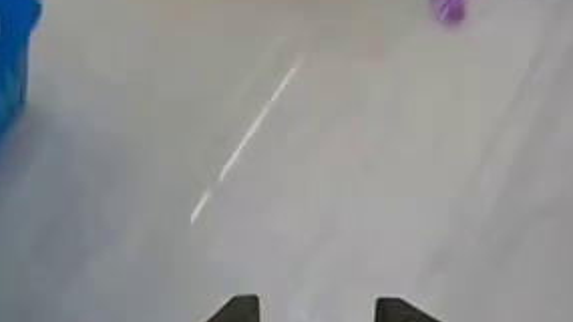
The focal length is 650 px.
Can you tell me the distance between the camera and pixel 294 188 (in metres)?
0.263

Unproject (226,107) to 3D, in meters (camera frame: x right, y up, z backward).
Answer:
(-0.025, 0.021, -0.271)

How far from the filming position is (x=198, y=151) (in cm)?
26.2

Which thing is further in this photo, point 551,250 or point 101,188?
point 551,250

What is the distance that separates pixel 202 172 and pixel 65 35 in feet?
0.269

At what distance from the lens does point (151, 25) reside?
0.279m

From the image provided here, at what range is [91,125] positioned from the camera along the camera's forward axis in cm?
25.8

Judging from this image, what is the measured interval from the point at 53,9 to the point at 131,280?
0.396ft

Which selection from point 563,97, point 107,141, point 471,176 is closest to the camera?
point 107,141

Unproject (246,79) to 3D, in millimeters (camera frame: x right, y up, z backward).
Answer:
(-17, 34, -277)

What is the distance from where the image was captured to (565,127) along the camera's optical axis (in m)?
0.293

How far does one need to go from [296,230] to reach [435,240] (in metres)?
0.057

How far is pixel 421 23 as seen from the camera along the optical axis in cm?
30.1

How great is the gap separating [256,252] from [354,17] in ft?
0.383

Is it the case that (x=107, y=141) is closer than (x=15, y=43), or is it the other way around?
(x=15, y=43)

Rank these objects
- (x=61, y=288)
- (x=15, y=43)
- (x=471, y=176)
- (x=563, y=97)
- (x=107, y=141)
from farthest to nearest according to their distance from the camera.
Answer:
1. (x=563, y=97)
2. (x=471, y=176)
3. (x=107, y=141)
4. (x=61, y=288)
5. (x=15, y=43)

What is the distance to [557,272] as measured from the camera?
0.878 ft

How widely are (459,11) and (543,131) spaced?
6.7 centimetres

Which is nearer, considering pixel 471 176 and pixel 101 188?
pixel 101 188

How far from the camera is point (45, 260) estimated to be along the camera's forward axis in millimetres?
237

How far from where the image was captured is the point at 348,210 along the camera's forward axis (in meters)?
0.263

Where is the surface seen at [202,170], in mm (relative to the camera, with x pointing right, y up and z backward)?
(-34, -4, -259)

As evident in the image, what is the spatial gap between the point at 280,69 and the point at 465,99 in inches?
3.23
